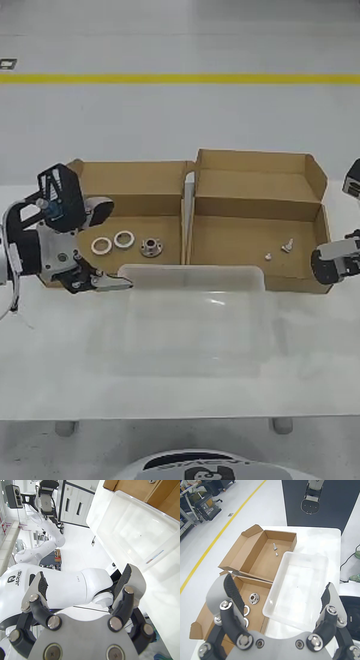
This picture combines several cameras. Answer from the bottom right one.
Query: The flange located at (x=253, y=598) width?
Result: 0.054m
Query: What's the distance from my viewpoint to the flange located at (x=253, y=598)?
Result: 0.468m
